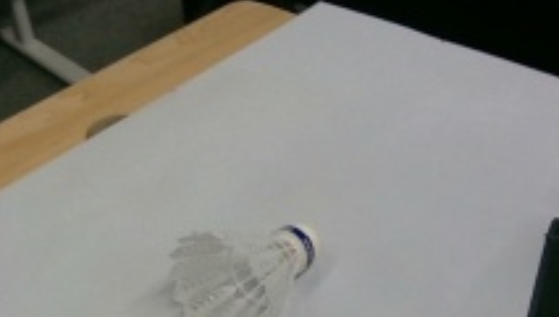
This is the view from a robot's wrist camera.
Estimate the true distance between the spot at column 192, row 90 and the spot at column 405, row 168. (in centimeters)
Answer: 17.5 centimeters.
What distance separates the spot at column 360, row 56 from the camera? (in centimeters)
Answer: 49.7 centimeters.
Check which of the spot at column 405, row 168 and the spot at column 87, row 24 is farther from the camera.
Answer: The spot at column 87, row 24.
